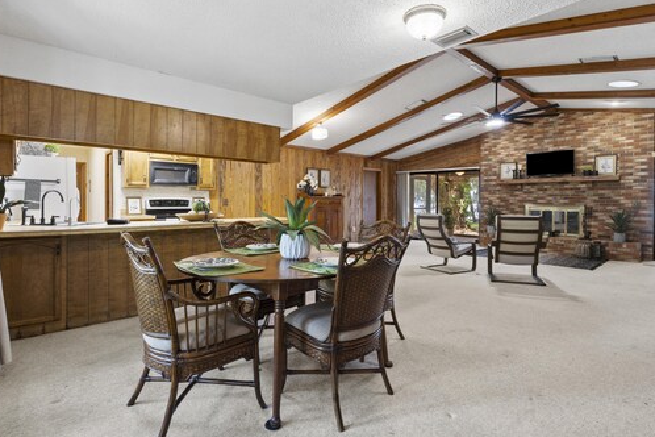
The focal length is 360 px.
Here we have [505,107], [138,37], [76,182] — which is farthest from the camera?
[505,107]

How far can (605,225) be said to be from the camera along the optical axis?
707cm

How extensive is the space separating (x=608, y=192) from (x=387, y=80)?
5381mm

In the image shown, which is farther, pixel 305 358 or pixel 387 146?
pixel 387 146

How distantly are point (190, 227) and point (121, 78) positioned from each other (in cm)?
154

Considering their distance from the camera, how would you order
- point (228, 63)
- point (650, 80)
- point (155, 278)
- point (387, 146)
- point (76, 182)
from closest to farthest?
point (155, 278), point (228, 63), point (650, 80), point (76, 182), point (387, 146)

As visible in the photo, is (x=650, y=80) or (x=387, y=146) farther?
(x=387, y=146)

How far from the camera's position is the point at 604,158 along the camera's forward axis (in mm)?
7048

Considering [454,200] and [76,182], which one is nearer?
[76,182]

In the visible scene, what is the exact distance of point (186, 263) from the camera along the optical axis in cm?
224

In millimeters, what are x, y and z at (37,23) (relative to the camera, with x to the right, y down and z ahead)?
(-2070, -1403, 2582)

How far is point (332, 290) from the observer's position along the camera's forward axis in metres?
2.71

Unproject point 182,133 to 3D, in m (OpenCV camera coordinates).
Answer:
(-1.52, -0.90, 3.81)

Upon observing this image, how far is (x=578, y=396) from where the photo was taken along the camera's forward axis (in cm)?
208

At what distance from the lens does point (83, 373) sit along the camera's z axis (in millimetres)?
2426

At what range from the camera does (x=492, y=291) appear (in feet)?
14.5

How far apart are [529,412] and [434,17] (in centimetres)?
240

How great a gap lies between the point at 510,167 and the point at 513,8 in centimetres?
680

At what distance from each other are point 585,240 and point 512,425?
685 cm

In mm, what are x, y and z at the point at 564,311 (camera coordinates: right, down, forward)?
(2429, 940, 3637)

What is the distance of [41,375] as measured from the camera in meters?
2.40

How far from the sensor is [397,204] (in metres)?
10.8

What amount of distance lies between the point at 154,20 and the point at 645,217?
8.46 meters
